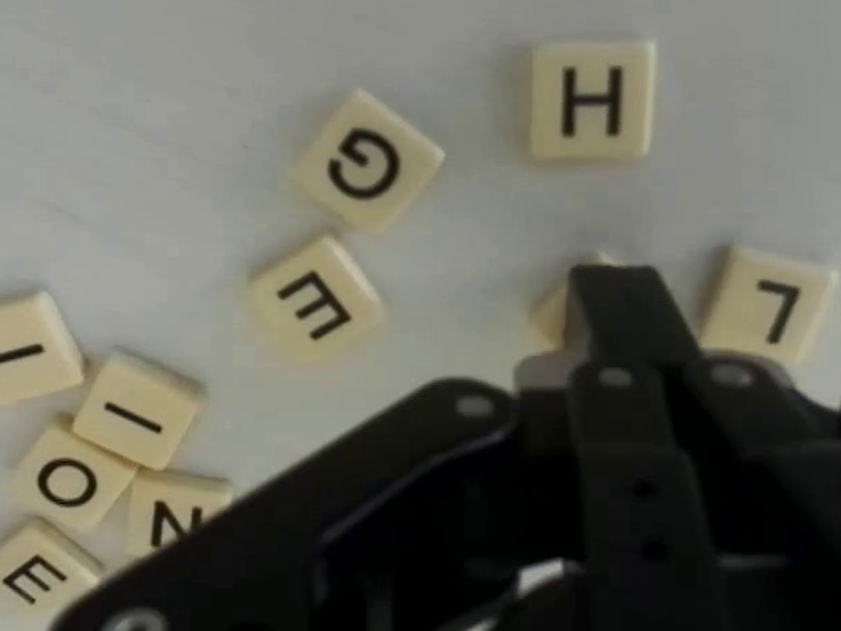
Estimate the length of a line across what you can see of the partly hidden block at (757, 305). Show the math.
True size ≈ 2.0 cm
Edges: (714, 295), (822, 322)
Apparent size = √((822 − 714)² + (322 − 295)²) = 111 px
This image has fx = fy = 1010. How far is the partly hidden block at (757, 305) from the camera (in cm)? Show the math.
Distance = focal length × true size ÷ apparent size = 1010 × 2.0 ÷ 111 = 18.2 cm
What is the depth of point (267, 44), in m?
0.158
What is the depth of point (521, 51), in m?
0.158
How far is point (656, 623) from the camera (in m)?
0.078
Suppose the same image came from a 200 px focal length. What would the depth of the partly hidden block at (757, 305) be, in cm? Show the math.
Distance = focal length × true size ÷ apparent size = 200 × 2.0 ÷ 111 = 3.6 cm
